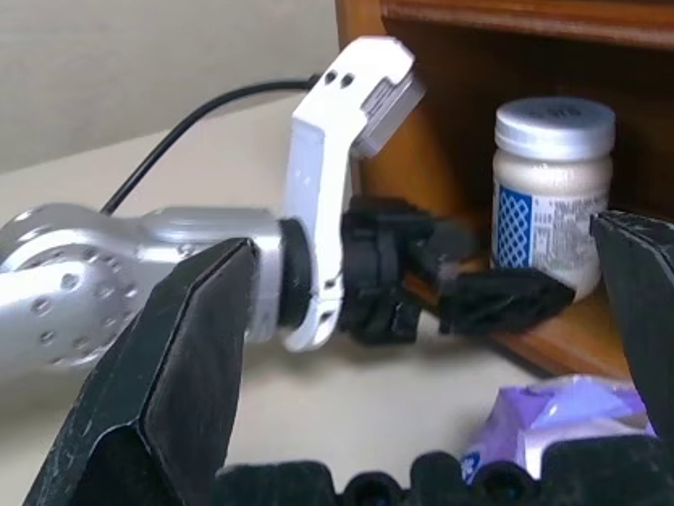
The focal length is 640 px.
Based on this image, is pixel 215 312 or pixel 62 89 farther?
pixel 62 89

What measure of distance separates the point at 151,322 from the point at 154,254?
0.483 feet

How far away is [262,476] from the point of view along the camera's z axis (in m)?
0.064

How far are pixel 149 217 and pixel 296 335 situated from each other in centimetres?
7.4

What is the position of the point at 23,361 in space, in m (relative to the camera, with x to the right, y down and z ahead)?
(-0.105, 0.036, 0.216)

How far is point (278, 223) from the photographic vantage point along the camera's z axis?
246mm

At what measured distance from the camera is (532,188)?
0.278m

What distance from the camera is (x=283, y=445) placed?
25.8 centimetres

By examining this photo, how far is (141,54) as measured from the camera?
0.936 metres

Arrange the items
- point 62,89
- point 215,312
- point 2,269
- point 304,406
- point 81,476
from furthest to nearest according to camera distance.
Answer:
1. point 62,89
2. point 304,406
3. point 2,269
4. point 215,312
5. point 81,476

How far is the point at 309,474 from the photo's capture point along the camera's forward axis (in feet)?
0.211

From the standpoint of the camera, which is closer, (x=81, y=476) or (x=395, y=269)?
(x=81, y=476)

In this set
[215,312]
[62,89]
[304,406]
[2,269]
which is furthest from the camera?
[62,89]

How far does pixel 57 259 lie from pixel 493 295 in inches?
6.62

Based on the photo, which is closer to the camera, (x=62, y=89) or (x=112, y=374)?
(x=112, y=374)

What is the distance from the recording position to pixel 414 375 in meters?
0.297

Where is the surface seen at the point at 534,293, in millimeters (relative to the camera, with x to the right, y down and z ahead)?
(84, 17, 270)

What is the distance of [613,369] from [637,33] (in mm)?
129

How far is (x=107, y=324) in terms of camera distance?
0.222 meters

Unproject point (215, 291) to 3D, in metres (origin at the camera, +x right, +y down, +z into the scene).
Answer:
(-0.018, 0.005, 0.094)

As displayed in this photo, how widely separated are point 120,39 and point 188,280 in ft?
3.013

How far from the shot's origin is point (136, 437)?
0.069m

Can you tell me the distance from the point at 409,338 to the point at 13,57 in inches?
30.15
